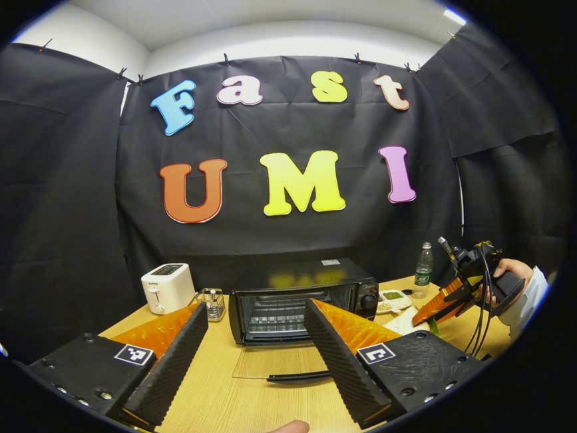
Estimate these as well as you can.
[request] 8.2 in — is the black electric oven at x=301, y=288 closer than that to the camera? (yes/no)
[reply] no
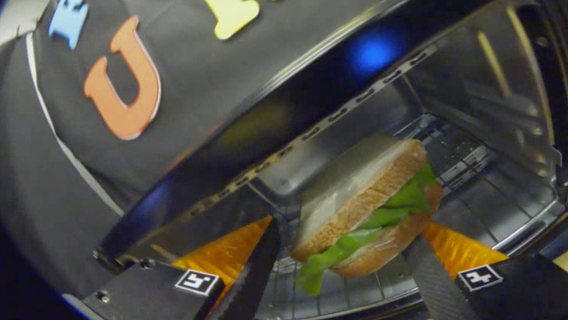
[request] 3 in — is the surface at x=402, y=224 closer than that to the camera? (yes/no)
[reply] no
